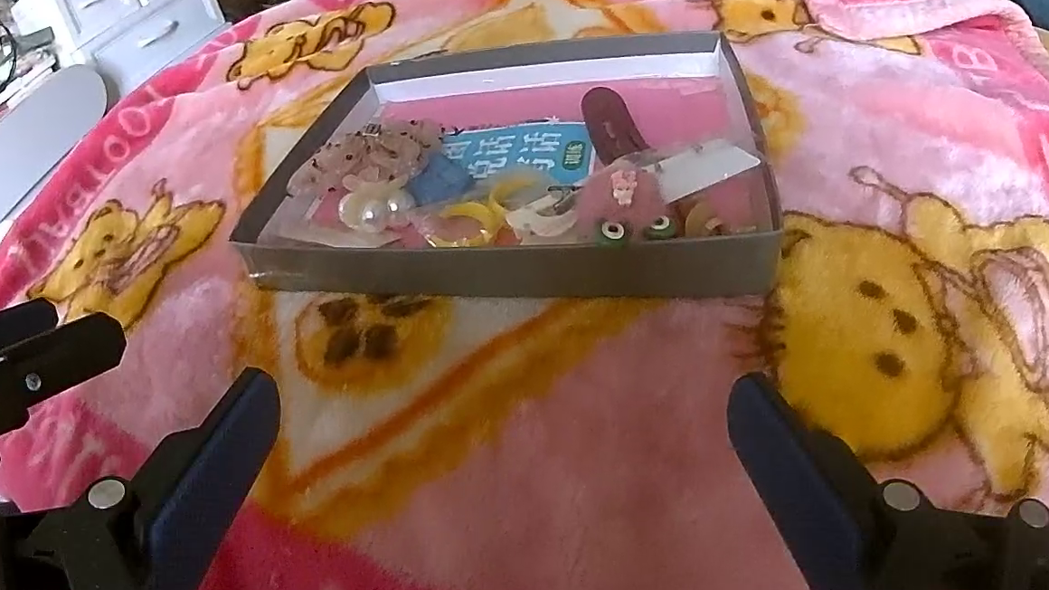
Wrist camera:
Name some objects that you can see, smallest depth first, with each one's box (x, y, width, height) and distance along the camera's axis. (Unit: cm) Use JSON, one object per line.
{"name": "gray shallow box", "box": [231, 33, 551, 265], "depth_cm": 23.2}
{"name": "yellow hair tie", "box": [424, 196, 82, 52], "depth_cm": 30.4}
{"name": "yellow hair tie", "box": [487, 172, 54, 40], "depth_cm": 32.7}
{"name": "blue packet", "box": [442, 121, 150, 65], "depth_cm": 35.9}

